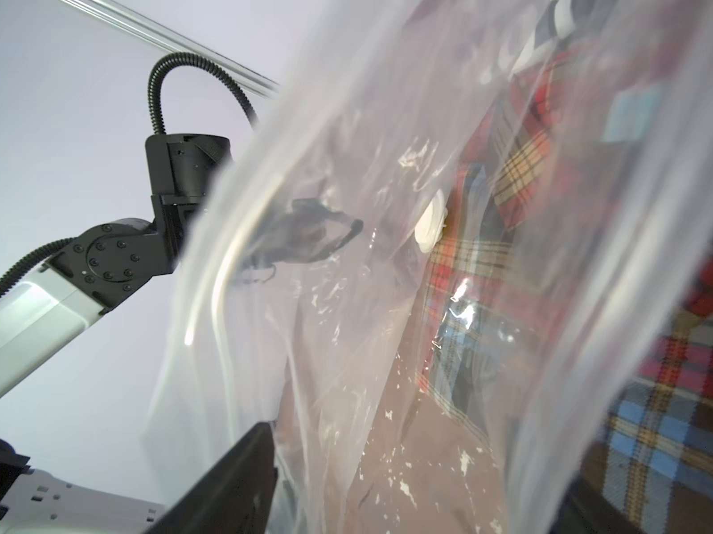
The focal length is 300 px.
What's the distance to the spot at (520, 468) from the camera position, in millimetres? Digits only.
106

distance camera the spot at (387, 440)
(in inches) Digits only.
13

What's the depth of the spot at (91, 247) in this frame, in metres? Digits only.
0.26

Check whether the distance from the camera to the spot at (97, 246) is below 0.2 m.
No

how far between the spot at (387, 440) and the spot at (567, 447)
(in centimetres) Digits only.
21

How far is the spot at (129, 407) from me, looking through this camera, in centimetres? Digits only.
62

